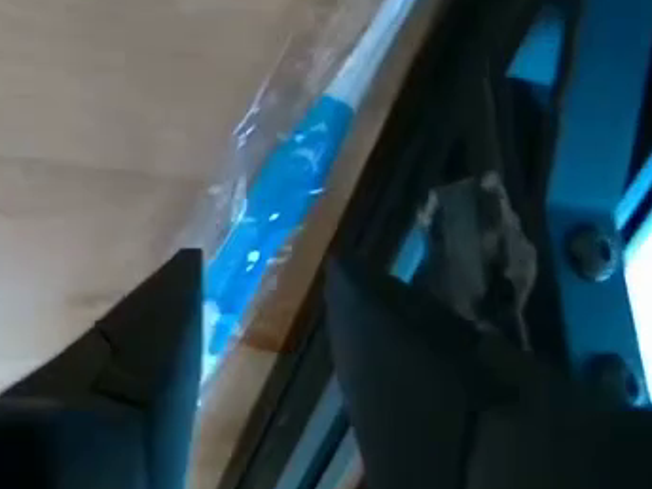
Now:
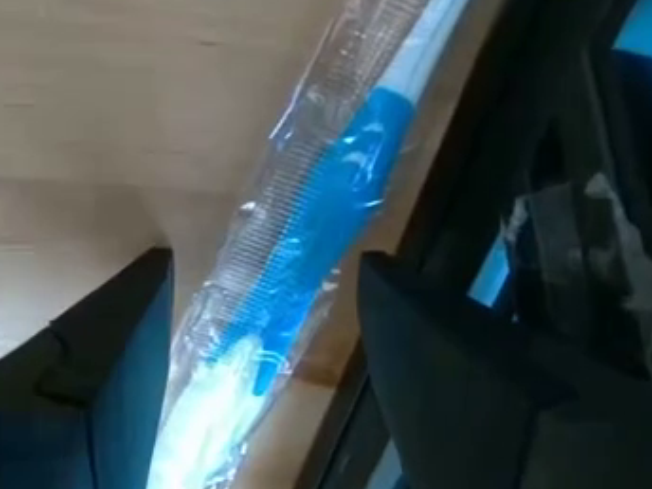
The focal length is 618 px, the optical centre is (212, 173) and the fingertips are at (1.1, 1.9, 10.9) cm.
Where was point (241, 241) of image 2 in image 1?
[206, 221]
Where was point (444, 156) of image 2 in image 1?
[377, 153]
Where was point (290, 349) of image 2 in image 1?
[241, 316]
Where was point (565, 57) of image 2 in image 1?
[472, 79]
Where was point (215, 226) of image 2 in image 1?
[182, 206]
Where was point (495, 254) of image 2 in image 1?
[414, 234]
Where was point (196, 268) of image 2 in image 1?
[162, 242]
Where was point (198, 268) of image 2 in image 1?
[163, 242]
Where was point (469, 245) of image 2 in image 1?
[393, 226]
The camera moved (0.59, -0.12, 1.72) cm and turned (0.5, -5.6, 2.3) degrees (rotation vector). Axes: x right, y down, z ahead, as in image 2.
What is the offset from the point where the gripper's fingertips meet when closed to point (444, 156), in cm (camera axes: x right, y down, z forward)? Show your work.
Match in image 1: (377, 153)
Lens distortion: small
Without the rotation = (377, 153) rotated by (-0.5, 5.6, -2.3) degrees = (443, 150)
Parallax in y = 150 − 156 = -6 px, too small to triangulate
Depth ≈ 10.8 cm
Right of the camera = (x − centre x) × depth ÷ focal length = (444 − 212) × 10.8 ÷ 618 = 4.1 cm
Down from the camera = (y − centre y) × depth ÷ focal length = (156 − 173) × 10.8 ÷ 618 = -0.3 cm
From the fingertips = (right, down, depth) − fingertips = (4.1, -0.3, 10.8) − (1.1, 1.9, 10.9) = (3.0, -2.2, -0.1) cm
Between the fingers? no
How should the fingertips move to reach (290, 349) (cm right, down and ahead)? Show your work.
Match in image 1: (241, 316)
Lens distortion: small
Without the rotation = (241, 316) rotated by (-0.5, 5.6, -2.3) degrees = (308, 321)
Parallax in y = 321 − 349 = -28 px
Pixels from centre = 321 − 173 = 148 px
Depth = (focal length × move down − pixels from centre × move ahead) ÷ parallax = (618 × (-0.12) − 148 × 1.72) ÷ (-28) = (-74.16 − 254.56) ÷ (-28) = -328.72 ÷ (-28) = 11.7 cm
Right of the camera = (x − centre x) × depth ÷ focal length = (290 − 212) × 11.7 ÷ 618 = 1.5 cm
Down from the camera = (y − centre y) × depth ÷ focal length = (349 − 173) × 11.7 ÷ 618 = 3.3 cm
From the fingertips = (right, down, depth) − fingertips = (1.5, 3.3, 11.7) − (1.1, 1.9, 10.9) = (0.4, 1.4, 0.8) cm
Between the fingers? maybe
